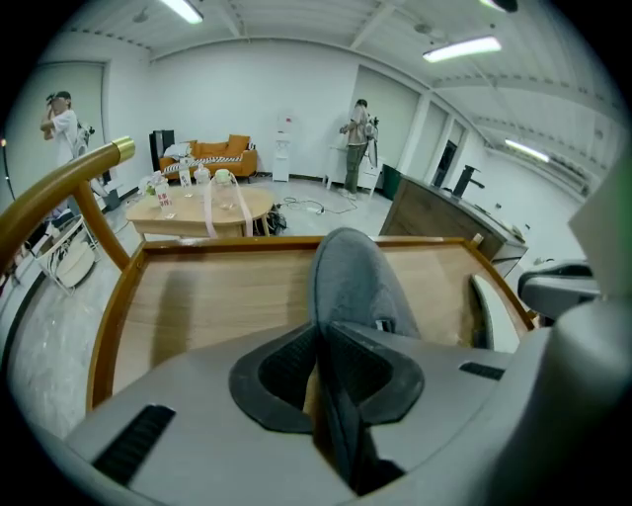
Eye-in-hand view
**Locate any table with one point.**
(197, 295)

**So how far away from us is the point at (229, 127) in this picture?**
The point at (229, 127) sits about 2.00 m away.

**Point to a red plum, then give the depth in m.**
I can't spot any red plum.

